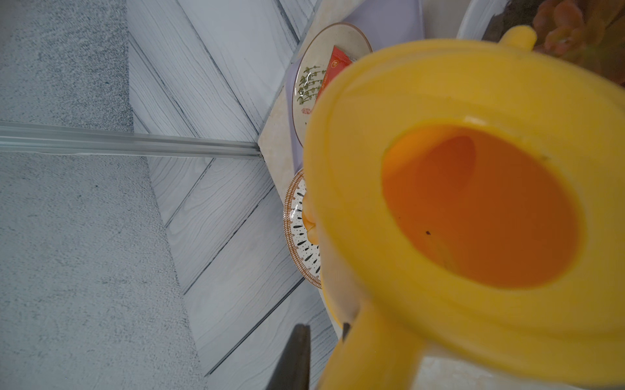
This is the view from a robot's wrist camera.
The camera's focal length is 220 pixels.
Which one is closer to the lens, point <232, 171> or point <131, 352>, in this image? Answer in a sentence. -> The closer one is point <131, 352>.
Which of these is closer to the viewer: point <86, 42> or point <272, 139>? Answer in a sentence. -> Point <86, 42> is in front.
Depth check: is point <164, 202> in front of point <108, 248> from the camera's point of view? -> No
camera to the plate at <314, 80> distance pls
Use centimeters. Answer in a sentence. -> It's roughly 36.3 cm from the lens.
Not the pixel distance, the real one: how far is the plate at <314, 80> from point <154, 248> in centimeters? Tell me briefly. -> roughly 39.2 cm
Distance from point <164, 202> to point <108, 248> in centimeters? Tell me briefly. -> 11.1 cm or so.
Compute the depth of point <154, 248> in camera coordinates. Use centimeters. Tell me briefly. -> Close to 38.7 cm.
